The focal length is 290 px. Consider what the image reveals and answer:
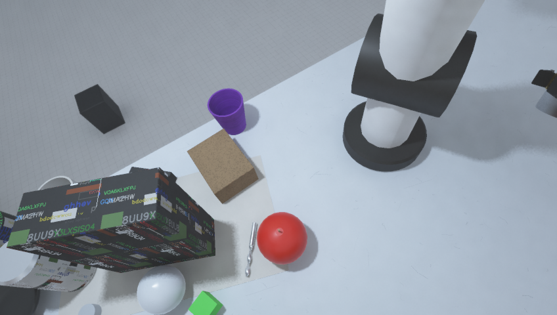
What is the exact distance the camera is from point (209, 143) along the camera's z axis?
1.717 ft

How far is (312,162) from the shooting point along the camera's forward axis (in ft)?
1.76

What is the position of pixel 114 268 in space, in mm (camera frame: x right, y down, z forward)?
(-254, 173, 444)

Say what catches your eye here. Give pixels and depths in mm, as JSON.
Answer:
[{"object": "can", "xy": [41, 272], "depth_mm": 388}, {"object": "box", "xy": [222, 165], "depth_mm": 497}, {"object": "ball", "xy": [161, 289], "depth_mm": 395}, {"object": "cup", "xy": [226, 106], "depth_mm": 579}]

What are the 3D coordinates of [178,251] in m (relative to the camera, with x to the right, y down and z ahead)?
(-0.143, 0.135, 0.412)

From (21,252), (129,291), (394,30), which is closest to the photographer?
(394,30)

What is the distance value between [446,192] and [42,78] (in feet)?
8.78

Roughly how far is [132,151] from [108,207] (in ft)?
5.08

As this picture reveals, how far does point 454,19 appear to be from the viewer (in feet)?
0.80

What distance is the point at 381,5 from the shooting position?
2082 millimetres

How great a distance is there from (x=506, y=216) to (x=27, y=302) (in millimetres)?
784

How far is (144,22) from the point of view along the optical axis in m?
2.31

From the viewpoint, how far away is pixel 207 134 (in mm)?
595

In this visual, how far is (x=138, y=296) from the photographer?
399mm

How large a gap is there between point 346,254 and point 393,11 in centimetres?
34.3

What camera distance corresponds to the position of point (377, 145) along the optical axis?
0.49 metres

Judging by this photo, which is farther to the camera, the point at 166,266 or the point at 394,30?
the point at 166,266

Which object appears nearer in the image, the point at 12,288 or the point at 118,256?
the point at 118,256
